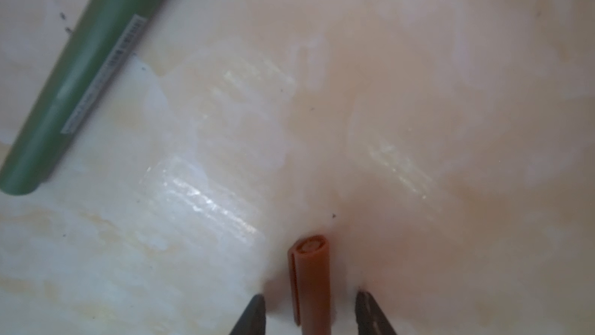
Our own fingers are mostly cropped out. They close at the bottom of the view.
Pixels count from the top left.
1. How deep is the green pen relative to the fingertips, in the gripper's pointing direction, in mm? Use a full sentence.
Moving straight along its axis, the tool tip reaches the level of the green pen after 13 millimeters.
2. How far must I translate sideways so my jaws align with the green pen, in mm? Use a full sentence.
Seen from the wrist camera, the green pen is offset from the fingertips by 68 millimeters left.
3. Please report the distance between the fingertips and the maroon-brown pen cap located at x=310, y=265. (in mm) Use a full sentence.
The maroon-brown pen cap sits 23 millimeters from the gripper's fingertips.
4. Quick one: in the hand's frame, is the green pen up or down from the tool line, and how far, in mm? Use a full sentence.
According to the wrist camera, the green pen sits relative to the claw's center line at 77 millimeters up.
